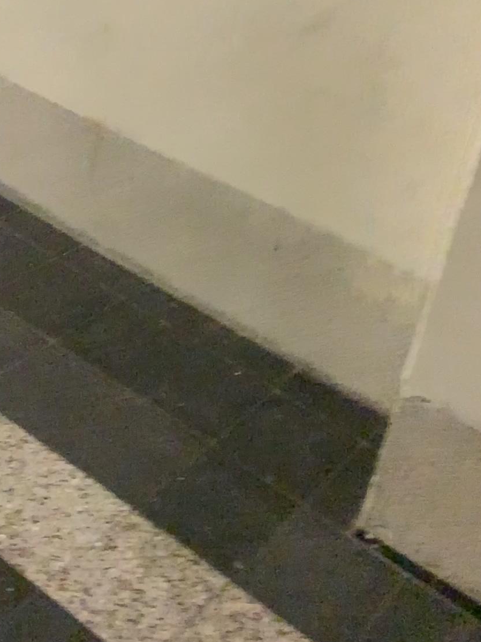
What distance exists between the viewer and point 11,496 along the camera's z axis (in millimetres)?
1487

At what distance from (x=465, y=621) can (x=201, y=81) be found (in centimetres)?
102

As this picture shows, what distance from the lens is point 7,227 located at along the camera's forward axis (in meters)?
2.09

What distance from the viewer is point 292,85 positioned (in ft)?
5.09

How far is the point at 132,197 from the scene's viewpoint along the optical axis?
1.91 meters

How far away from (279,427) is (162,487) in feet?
0.87

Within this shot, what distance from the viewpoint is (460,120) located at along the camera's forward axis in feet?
4.54

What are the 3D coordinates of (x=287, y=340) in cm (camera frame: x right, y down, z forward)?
(9, 4, 182)

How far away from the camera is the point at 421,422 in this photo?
136 cm

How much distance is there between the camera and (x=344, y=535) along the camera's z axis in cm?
152

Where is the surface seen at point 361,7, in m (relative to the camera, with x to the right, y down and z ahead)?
(0.19, -0.48, 1.41)

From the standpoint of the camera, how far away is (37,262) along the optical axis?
2.00m

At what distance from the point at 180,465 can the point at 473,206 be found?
71 cm

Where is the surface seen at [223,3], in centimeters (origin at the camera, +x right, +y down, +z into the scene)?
(-3, -54, 156)

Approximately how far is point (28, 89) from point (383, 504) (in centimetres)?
116

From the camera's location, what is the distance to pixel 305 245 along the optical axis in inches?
66.1

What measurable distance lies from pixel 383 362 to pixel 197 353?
0.37 metres
